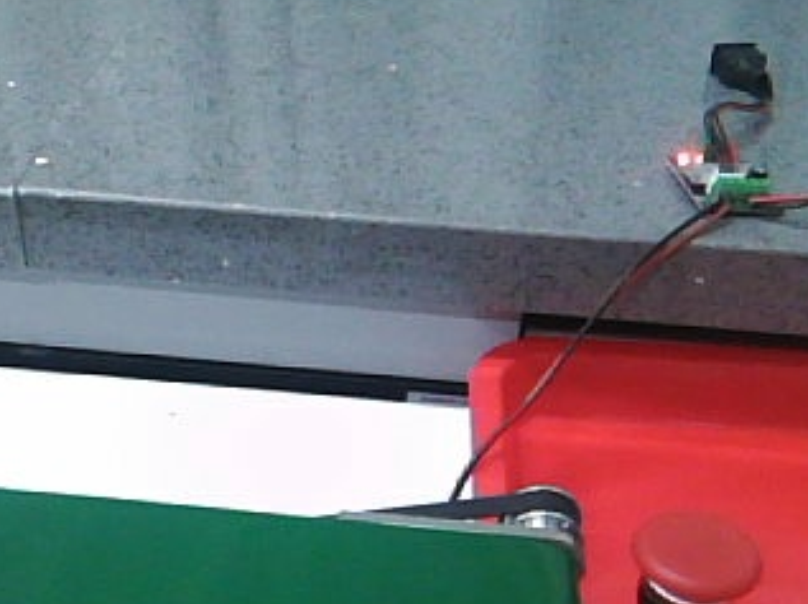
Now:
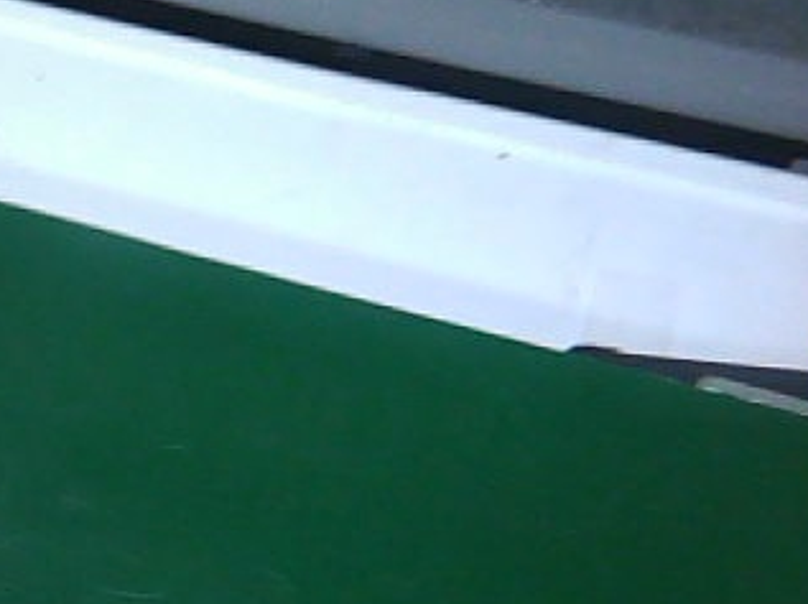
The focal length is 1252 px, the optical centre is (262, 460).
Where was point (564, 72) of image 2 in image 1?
[213, 343]
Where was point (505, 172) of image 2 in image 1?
[177, 422]
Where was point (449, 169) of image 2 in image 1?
[129, 425]
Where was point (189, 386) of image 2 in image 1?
out of view
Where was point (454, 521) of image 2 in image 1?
out of view
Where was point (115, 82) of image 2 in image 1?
out of view
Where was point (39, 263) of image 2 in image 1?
out of view
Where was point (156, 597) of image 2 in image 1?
out of view
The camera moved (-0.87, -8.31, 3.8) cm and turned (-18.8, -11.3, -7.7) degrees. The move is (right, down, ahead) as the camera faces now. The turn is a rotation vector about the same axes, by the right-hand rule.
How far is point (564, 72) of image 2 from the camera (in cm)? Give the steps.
Match in image 1: (213, 343)
Lens distortion: small
Without the rotation = (213, 343) rotated by (18.8, 11.3, 7.7) degrees = (518, -95)
Disparity in y = -95 - 72 = -167 px
Pixels from centre = -95 - 460 = -555 px
Depth = (focal length · move down - pixels from centre · move ahead) / disparity = (1252 · (-8.31) - (-555) · 3.8) / (-167) = (-10404.12 - (-2109)) / (-167) = -8295.12 / (-167) = 49.7 cm
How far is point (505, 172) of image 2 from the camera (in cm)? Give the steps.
Match in image 1: (177, 422)
Lens distortion: small
Without the rotation = (177, 422) rotated by (18.8, 11.3, 7.7) degrees = (465, -6)
Disparity in y = -6 - 172 = -178 px
Pixels from centre = -6 - 460 = -466 px
Depth = (focal length · move down - pixels from centre · move ahead) / disparity = (1252 · (-8.31) - (-466) · 3.8) / (-178) = (-10404.12 - (-1770.8)) / (-178) = -8633.32 / (-178) = 48.5 cm
